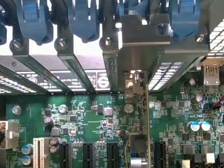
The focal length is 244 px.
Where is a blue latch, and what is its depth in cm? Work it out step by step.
Location: (82, 14)
Edge pixels: (68, 18), (97, 15)
Size in pixels = √((97 − 68)² + (18 − 15)²) = 29 px
Physical size ≈ 1.1 cm
Distance = focal length × physical size ÷ size in pixels = 244 × 1.1 ÷ 29 = 9.3 cm
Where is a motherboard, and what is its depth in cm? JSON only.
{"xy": [214, 147], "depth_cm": 21.4}
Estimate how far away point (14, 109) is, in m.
0.218
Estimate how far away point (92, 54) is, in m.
0.113
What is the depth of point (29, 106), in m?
0.219
